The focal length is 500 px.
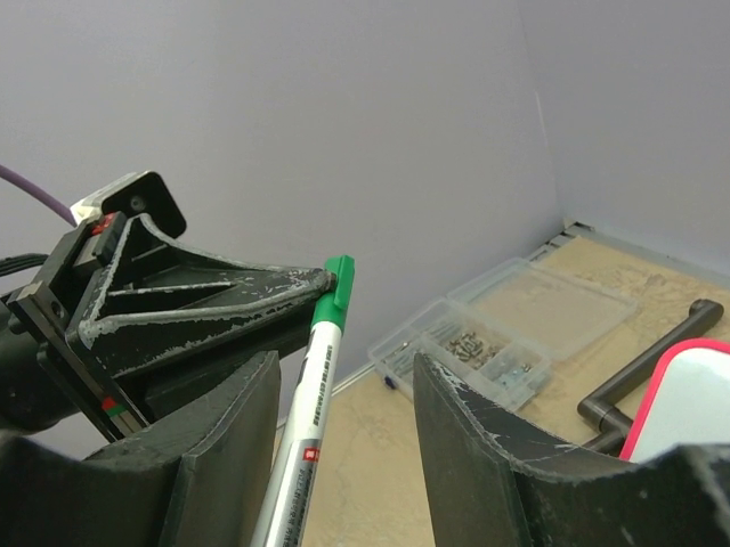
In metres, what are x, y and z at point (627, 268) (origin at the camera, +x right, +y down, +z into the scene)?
(0.340, -0.007, 0.644)

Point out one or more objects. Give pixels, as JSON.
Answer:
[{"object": "dark L-shaped metal handle", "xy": [649, 359]}]

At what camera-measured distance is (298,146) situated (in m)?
0.594

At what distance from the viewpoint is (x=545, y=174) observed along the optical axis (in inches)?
29.96

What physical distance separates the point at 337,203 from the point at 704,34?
41.5 centimetres

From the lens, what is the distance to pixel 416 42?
610 mm

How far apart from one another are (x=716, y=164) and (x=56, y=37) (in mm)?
678

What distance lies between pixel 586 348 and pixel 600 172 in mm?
264

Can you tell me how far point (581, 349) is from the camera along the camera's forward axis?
561mm

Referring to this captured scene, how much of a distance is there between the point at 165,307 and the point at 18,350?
0.194 ft

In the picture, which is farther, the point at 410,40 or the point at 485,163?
the point at 485,163

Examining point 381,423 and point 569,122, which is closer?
point 381,423

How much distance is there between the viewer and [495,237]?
30.07 inches

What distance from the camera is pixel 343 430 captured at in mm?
608

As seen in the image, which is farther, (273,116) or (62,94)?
(273,116)

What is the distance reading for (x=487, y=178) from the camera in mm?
720

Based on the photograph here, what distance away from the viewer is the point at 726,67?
465 millimetres

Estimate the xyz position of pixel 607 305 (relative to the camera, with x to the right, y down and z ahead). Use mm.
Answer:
(293, 39, 601)
